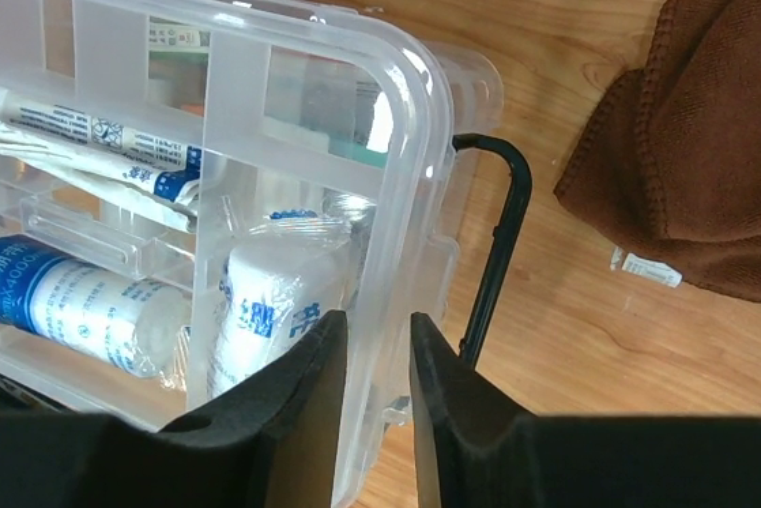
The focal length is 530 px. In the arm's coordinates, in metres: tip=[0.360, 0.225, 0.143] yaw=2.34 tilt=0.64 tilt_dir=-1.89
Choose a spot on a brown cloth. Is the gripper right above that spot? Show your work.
Brown cloth: pixel (705, 164)
Going straight down, the gripper lands at: (377, 324)
Offset right in the picture ≈ 0.093 m
Offset up in the picture ≈ 0.038 m
Picture right, in the arm's axes = (cos(yaw), sin(yaw)) = (cos(2.34), sin(2.34)) = (-0.696, 0.718)
Picture up, in the arm's axes = (-sin(yaw), cos(yaw)) = (-0.718, -0.696)
Move = offset right · picture right + offset up · picture up = 0.093 · (-0.696, 0.718) + 0.038 · (-0.718, -0.696) = (-0.092, 0.040) m
Target = tip + move = (0.360, 0.225) + (-0.092, 0.040) = (0.268, 0.265) m
Length of the move = √((-0.092)² + 0.040²) = 0.100 m
Lined up (within 0.02 m)? 0.100 ≥ 0.02, so no
